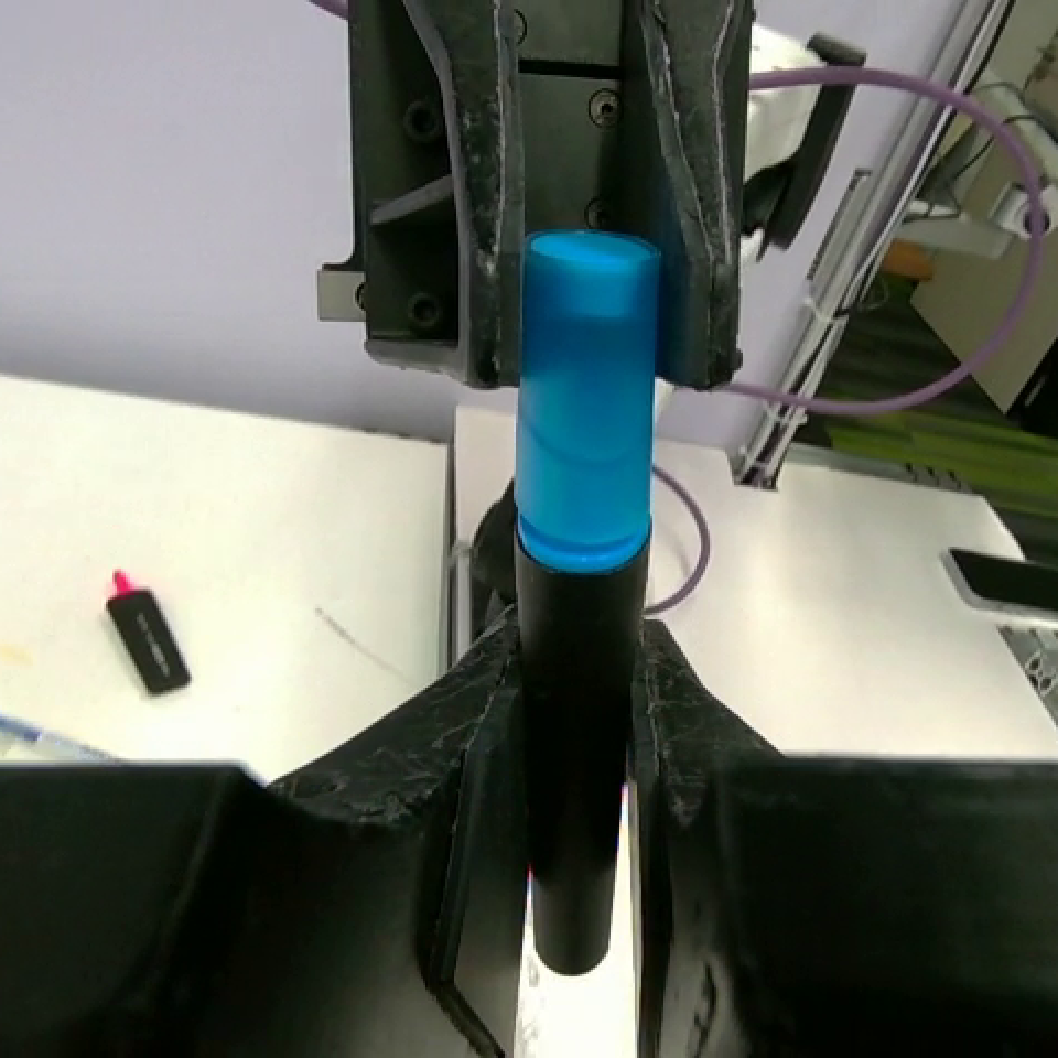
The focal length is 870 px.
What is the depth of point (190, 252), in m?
0.677
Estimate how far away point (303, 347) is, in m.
0.743
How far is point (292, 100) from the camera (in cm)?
61.8
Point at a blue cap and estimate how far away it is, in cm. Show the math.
Location: (591, 281)
Opposite edges: (579, 572), (594, 233)
Apparent size = √((594 − 579)² + (572 − 233)²) = 339 px
True size ≈ 3.8 cm
Distance from the camera = focal length × true size / apparent size = 870 × 3.8 / 339 = 9.8 cm
